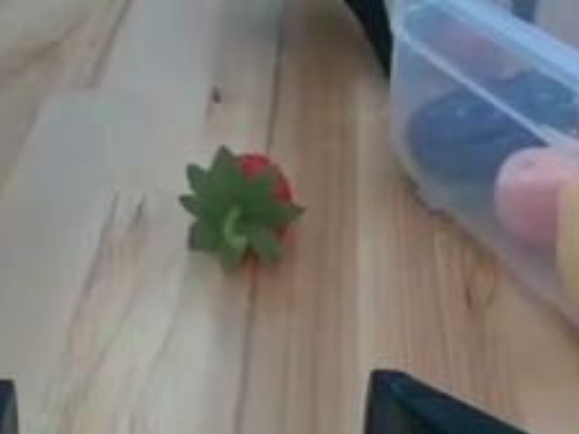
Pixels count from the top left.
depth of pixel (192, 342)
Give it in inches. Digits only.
10.0
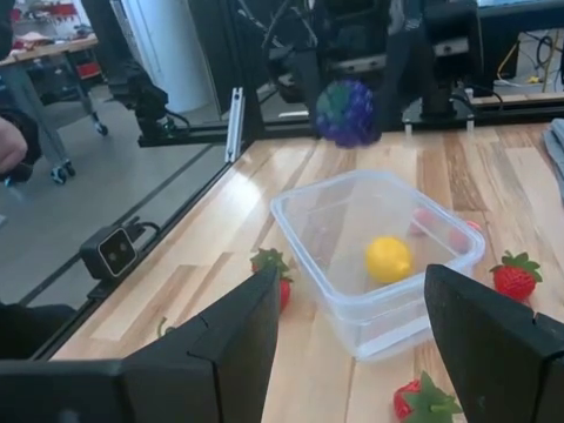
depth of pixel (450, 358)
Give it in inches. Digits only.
3.4
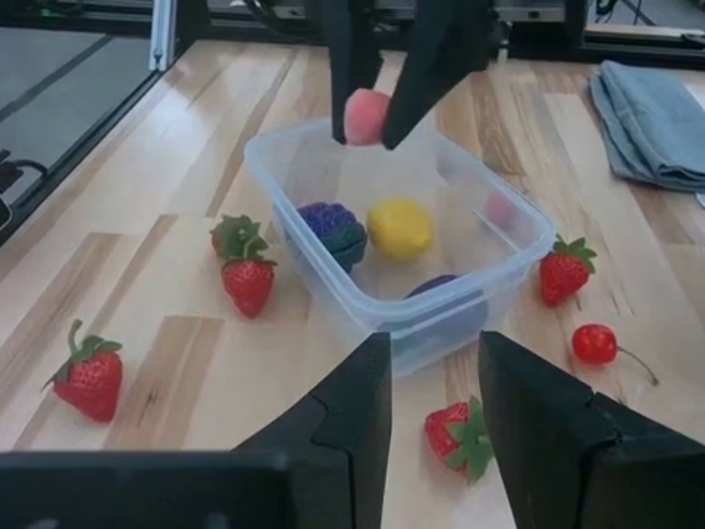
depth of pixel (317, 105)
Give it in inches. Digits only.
20.6
